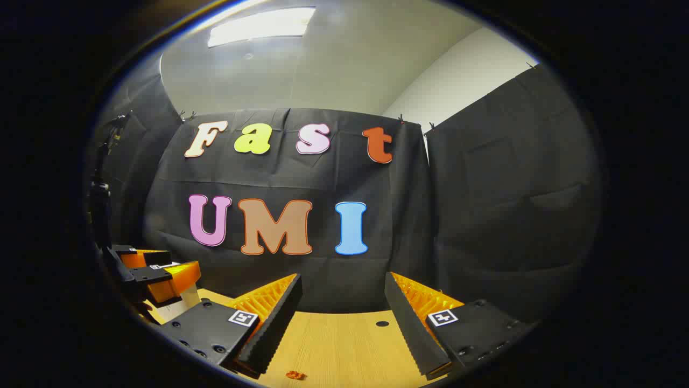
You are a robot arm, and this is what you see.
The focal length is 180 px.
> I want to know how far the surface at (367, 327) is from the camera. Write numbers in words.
Fifty-eight centimetres.
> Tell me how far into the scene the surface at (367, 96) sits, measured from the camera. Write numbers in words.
One hundred eighty centimetres.
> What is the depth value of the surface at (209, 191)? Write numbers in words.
Seventy-seven centimetres.
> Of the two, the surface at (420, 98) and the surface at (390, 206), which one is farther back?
The surface at (420, 98).
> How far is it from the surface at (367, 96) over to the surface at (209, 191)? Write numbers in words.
Two hundred fourteen centimetres.
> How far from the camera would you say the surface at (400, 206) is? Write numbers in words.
Eighty-two centimetres.
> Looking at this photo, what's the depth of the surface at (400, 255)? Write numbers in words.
Seventy-eight centimetres.
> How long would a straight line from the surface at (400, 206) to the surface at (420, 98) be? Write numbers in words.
One hundred twenty-three centimetres.
